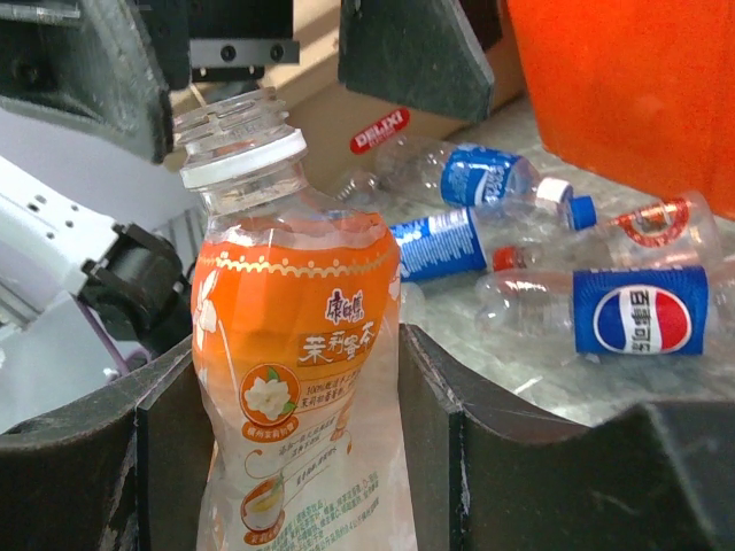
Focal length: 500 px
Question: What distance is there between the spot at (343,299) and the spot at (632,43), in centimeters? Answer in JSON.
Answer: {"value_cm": 36.8}

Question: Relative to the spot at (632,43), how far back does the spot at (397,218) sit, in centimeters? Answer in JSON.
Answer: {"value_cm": 18.9}

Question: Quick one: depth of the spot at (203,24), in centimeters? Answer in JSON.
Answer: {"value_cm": 17.5}

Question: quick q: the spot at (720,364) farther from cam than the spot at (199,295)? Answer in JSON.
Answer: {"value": true}

